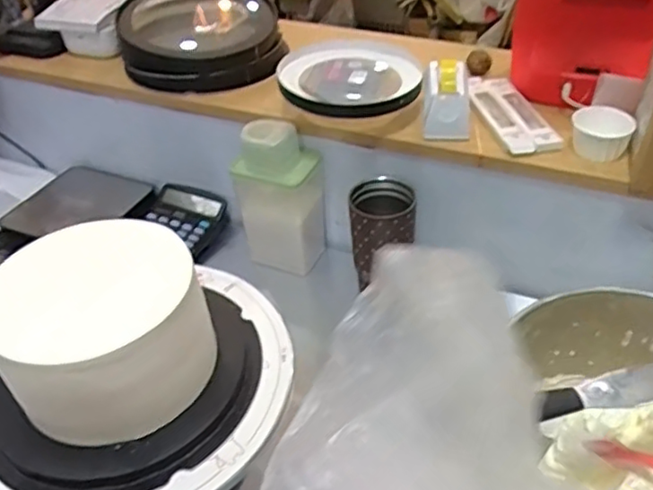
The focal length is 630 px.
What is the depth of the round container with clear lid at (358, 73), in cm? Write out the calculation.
Opposite edges: (276, 78), (423, 78)
True span ≈ 19.1 cm
Apparent span = 423 − 276 = 147 px
Distance = focal length × true span ÷ apparent span = 630 × 19.1 ÷ 147 = 81.9 cm
